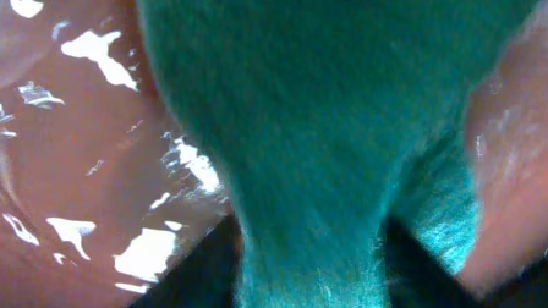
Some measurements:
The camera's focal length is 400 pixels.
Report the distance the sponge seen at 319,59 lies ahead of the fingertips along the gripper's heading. About 0.2 in.
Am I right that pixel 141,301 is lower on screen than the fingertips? Yes.
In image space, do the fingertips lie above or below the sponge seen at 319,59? Below.
